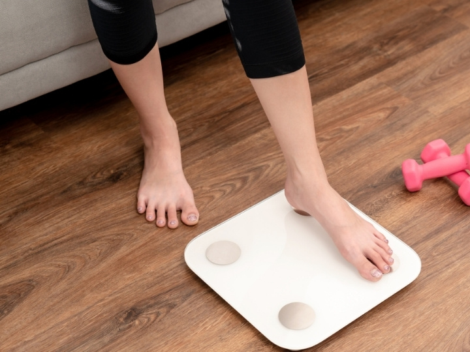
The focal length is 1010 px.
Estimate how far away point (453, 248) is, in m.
1.82
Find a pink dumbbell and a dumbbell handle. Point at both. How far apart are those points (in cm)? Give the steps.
Pink dumbbell: at (443, 167), depth ≈ 190.7 cm
Dumbbell handle: at (444, 166), depth ≈ 190.7 cm
Gap in the image plane ≈ 0.2 cm
Depth gap = 190.7 − 190.7 = 0.0 cm
Straight-line distance = √(gap in the image plane² + depth gap²) = √(0.2² + 0.0²) = 0.2 cm
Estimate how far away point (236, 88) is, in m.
2.20
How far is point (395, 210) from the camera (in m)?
1.89
